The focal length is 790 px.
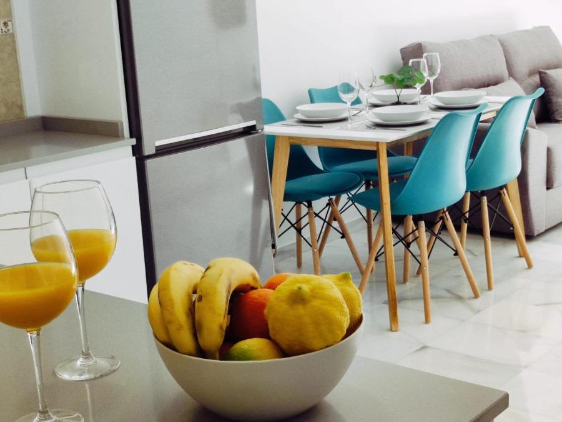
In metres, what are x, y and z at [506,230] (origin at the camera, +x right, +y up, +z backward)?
(1.23, -0.11, -4.32)

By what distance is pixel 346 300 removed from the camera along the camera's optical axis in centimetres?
78

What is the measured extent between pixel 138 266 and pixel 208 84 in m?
0.73

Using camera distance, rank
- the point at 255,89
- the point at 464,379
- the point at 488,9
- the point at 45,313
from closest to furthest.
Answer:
1. the point at 45,313
2. the point at 464,379
3. the point at 255,89
4. the point at 488,9

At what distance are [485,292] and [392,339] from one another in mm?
683

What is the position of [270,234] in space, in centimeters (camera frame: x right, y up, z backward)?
(-5, -10, -338)

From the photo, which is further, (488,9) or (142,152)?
(488,9)

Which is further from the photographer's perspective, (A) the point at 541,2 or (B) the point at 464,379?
(A) the point at 541,2

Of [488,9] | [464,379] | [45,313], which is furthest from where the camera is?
[488,9]

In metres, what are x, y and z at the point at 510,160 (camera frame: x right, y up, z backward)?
(1.05, 0.23, -3.64)

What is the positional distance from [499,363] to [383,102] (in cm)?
157

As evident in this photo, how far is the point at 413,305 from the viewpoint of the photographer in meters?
3.46

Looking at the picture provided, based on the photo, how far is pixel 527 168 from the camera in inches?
162

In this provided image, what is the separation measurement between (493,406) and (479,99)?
315cm

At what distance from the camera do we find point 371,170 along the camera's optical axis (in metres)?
4.02

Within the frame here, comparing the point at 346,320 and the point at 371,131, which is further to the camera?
the point at 371,131

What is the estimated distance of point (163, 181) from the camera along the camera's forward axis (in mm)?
2850

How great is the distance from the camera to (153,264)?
290 cm

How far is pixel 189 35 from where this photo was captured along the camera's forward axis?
2.89 metres

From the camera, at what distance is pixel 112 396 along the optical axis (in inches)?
33.5

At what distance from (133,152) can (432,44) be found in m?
2.54

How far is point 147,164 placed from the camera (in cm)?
277

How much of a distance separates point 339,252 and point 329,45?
118 centimetres
